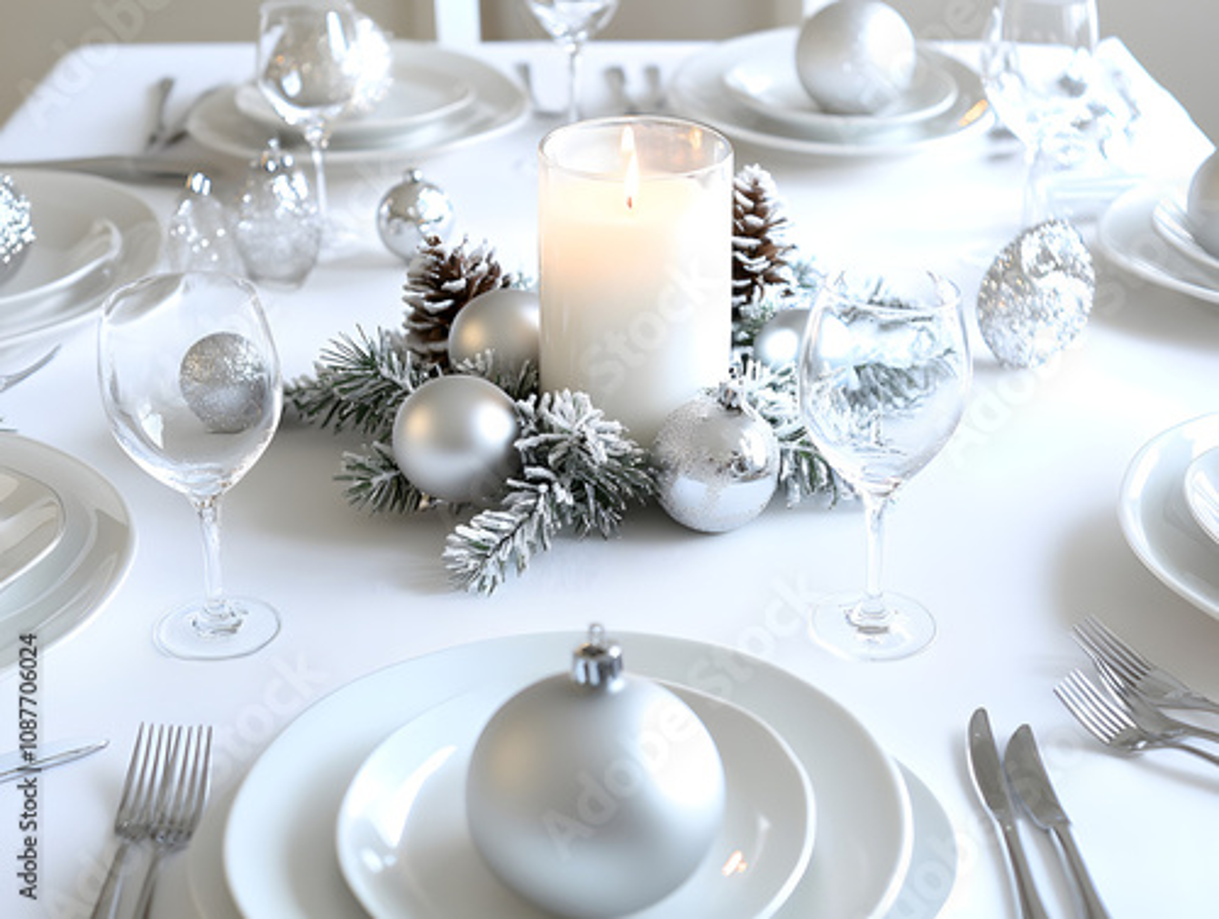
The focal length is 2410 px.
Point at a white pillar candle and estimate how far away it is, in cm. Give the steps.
Pixel: (635, 264)
Edges: (635, 120), (642, 444)
Span in pixels = sqrt((642 - 635)^2 + (444 - 120)^2) = 324 px
Real span: about 17.1 cm
Depth = focal length * real span / span in pixels = 2410 * 17.1 / 324 = 127.2 cm
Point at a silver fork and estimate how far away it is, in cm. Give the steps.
Pixel: (179, 803)
Edges: (142, 915), (201, 727)
Span in pixels = sqrt((201 - 142)^2 + (915 - 727)^2) = 197 px
Real span: about 8.8 cm
Depth = focal length * real span / span in pixels = 2410 * 8.8 / 197 = 107.7 cm
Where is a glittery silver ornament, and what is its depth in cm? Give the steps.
Pixel: (715, 461)
Edges: (708, 532), (725, 383)
Span in pixels = sqrt((725 - 708)^2 + (532 - 383)^2) = 150 px
Real span: about 7.7 cm
Depth = focal length * real span / span in pixels = 2410 * 7.7 / 150 = 123.7 cm
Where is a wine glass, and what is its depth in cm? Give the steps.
Pixel: (881, 422)
Edges: (866, 656), (895, 271)
Span in pixels = sqrt((895 - 866)^2 + (656 - 271)^2) = 386 px
Real span: about 18.4 cm
Depth = focal length * real span / span in pixels = 2410 * 18.4 / 386 = 114.9 cm
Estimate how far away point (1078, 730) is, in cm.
111.8
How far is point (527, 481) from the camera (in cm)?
126.9
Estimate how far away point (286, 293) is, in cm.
156.1
